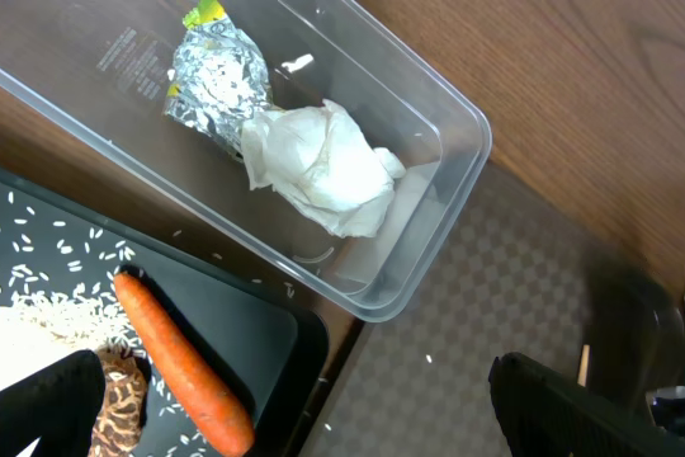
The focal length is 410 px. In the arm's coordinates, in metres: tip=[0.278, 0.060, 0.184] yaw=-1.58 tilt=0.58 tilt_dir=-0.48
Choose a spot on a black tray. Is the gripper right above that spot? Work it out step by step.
Black tray: pixel (260, 338)
Spot straight below the gripper: (218, 291)
Gap right in the image ≈ 0.029 m
Gap up in the image ≈ -0.033 m
Image right, in the arm's axes = (cos(yaw), sin(yaw)) = (cos(-1.58), sin(-1.58)) = (-0.009, -1.000)
Image up, in the arm's axes = (-sin(yaw), cos(yaw)) = (1.000, -0.009)
Move = gap right × image right + gap up × image up = 0.029 × (-0.009, -1.000) + (-0.033) × (1.000, -0.009) = (-0.033, -0.029) m
Target = tip + move = (0.278, 0.060) + (-0.033, -0.029) = (0.245, 0.031) m
Length of the move = √((-0.033)² + (-0.029)²) = 0.044 m
Lined up (within 0.02 m)? 0.044 ≥ 0.02, so no
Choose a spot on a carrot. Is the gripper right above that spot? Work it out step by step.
Carrot: pixel (217, 413)
Spot straight below the gripper: (218, 291)
Gap right in the image ≈ -0.002 m
Gap up in the image ≈ -0.072 m
Image right, in the arm's axes = (cos(yaw), sin(yaw)) = (cos(-1.58), sin(-1.58)) = (-0.009, -1.000)
Image up, in the arm's axes = (-sin(yaw), cos(yaw)) = (1.000, -0.009)
Move = gap right × image right + gap up × image up = -0.002 × (-0.009, -1.000) + (-0.072) × (1.000, -0.009) = (-0.072, 0.003) m
Target = tip + move = (0.278, 0.060) + (-0.072, 0.003) = (0.206, 0.063) m
Length of the move = √((-0.072)² + 0.003²) = 0.072 m
Lined up (within 0.02 m)? 0.072 ≥ 0.02, so no
